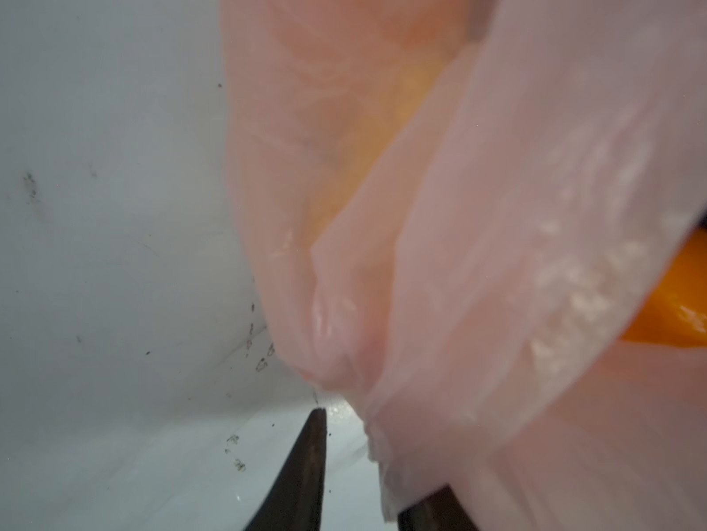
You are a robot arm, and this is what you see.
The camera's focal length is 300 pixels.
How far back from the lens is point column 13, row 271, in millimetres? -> 122 millimetres
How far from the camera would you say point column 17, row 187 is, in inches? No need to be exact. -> 5 inches
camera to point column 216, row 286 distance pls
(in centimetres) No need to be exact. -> 13 centimetres
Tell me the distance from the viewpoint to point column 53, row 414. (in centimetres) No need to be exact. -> 13 centimetres
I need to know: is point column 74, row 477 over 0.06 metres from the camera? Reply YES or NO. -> YES
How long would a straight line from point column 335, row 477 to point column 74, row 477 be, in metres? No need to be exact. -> 0.11 metres
